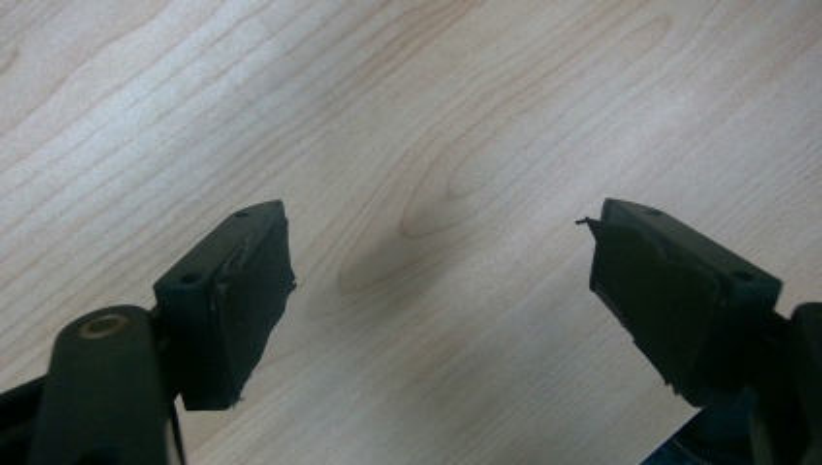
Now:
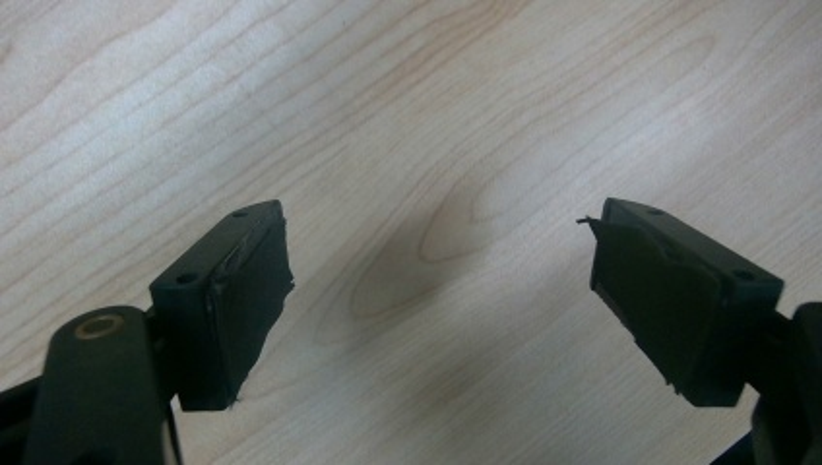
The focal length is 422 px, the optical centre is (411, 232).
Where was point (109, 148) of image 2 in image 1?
[110, 141]
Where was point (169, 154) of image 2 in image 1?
[165, 145]
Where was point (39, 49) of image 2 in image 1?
[43, 53]
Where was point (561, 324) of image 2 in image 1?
[538, 292]
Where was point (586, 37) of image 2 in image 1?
[549, 22]
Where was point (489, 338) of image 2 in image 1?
[471, 307]
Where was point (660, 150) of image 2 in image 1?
[624, 124]
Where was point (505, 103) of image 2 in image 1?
[475, 86]
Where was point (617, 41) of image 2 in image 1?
[579, 24]
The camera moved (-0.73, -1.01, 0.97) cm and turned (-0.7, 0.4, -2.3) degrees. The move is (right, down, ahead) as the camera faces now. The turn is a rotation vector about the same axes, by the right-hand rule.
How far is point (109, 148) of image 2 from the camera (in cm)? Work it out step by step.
In image 1: (110, 141)
Lens distortion: small
Without the rotation = (110, 141) rotated by (0.7, -0.4, 2.3) degrees = (109, 123)
Disparity in y = 123 - 148 = -25 px
Pixels from centre = 123 - 232 = -109 px
Depth = (focal length * move down - pixels from centre * move ahead) / disparity = (422 * (-1.01) - (-109) * 0.97) / (-25) = (-426.22 - (-105.73)) / (-25) = -320.49 / (-25) = 12.8 cm
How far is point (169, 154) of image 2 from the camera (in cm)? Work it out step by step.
In image 1: (165, 145)
Lens distortion: small
Without the rotation = (165, 145) rotated by (0.7, -0.4, 2.3) degrees = (164, 129)
Disparity in y = 129 - 154 = -25 px
Pixels from centre = 129 - 232 = -103 px
Depth = (focal length * move down - pixels from centre * move ahead) / disparity = (422 * (-1.01) - (-103) * 0.97) / (-25) = (-426.22 - (-99.91)) / (-25) = -326.31 / (-25) = 13.1 cm
